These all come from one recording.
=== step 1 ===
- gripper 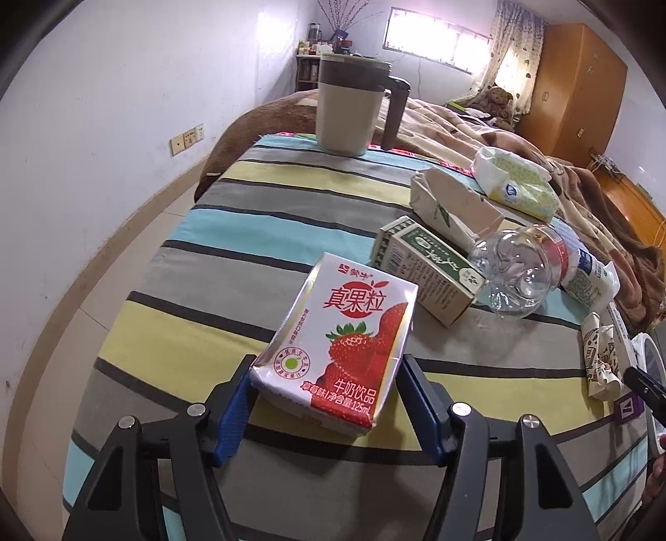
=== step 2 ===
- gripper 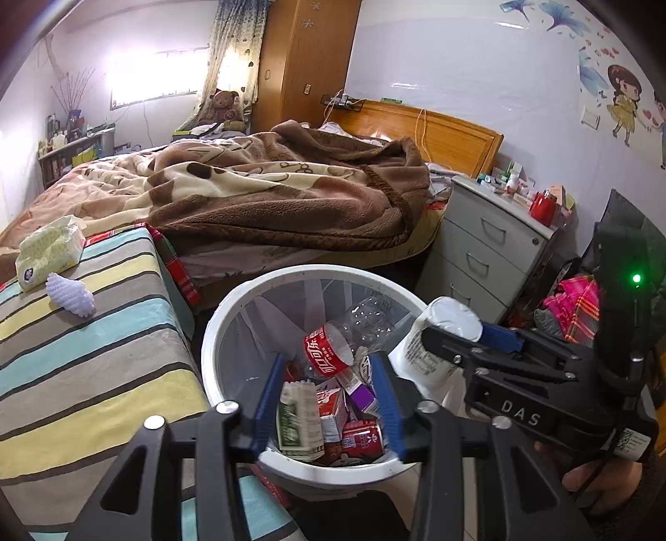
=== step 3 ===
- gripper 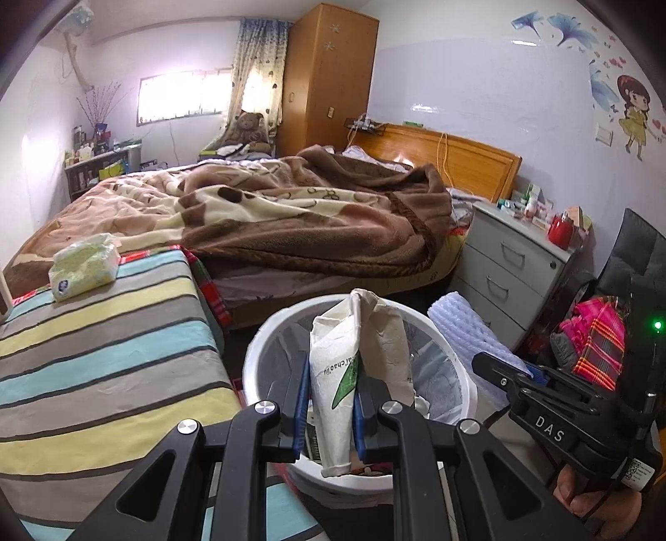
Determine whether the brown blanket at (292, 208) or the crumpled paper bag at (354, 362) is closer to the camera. The crumpled paper bag is closer.
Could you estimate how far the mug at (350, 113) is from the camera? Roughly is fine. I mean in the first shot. About 238 millimeters.
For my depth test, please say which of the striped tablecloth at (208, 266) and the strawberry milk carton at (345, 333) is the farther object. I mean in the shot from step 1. It would be the striped tablecloth.
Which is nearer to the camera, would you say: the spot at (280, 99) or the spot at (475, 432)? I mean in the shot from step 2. Closer: the spot at (475, 432)
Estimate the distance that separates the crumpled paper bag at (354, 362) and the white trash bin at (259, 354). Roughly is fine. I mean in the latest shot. My estimate is 172 millimeters.
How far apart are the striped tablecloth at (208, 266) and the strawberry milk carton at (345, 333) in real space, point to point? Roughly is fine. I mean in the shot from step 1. Roughly 109 millimeters in a straight line.
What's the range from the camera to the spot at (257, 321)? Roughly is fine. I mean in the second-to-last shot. Roughly 277 millimeters.
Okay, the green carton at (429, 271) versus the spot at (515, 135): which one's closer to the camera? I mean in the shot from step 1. Closer: the green carton at (429, 271)
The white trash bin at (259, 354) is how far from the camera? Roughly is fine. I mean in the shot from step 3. Estimated at 241 millimeters.
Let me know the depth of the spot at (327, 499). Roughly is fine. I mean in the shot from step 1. Its depth is about 85 millimeters.
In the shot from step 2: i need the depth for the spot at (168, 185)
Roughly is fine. About 524 millimeters.
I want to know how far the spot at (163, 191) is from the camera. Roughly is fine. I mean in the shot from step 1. It's about 936 millimeters away.
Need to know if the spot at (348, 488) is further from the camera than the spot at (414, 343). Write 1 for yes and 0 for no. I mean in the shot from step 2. 0
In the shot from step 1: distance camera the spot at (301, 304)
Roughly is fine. That's 108 millimeters.
